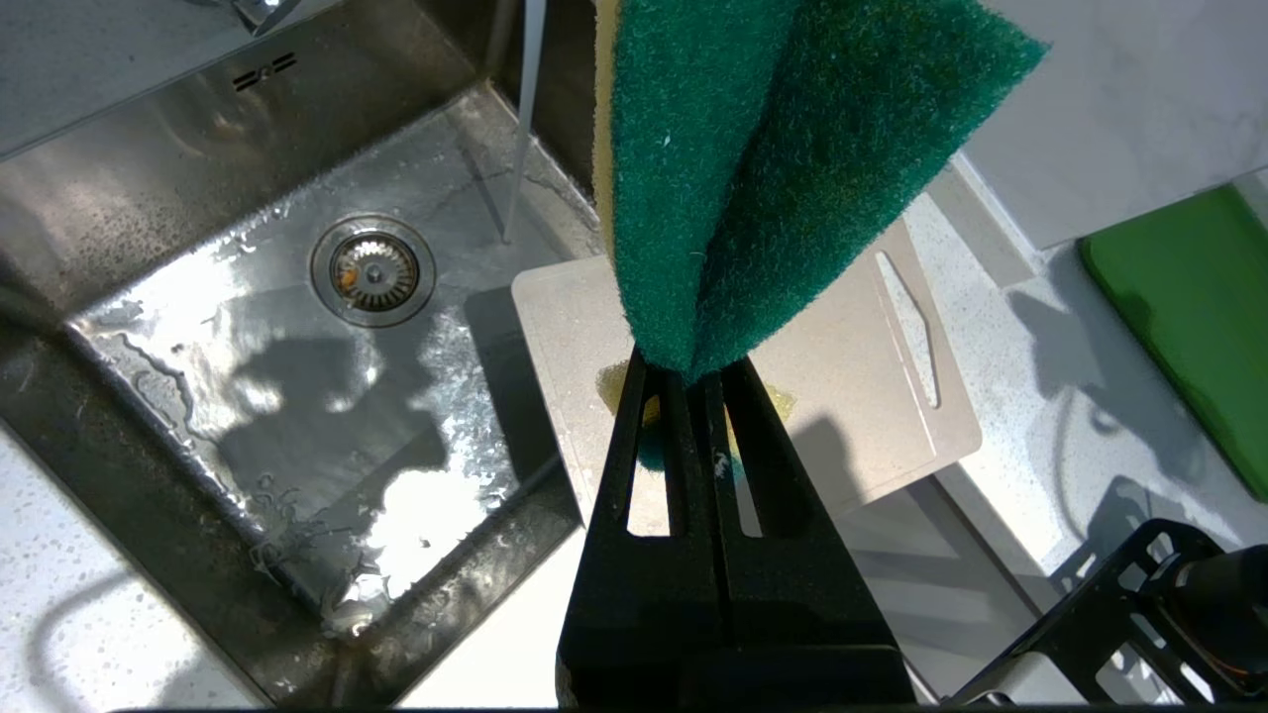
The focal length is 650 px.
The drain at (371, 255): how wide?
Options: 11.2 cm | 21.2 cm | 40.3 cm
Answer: 11.2 cm
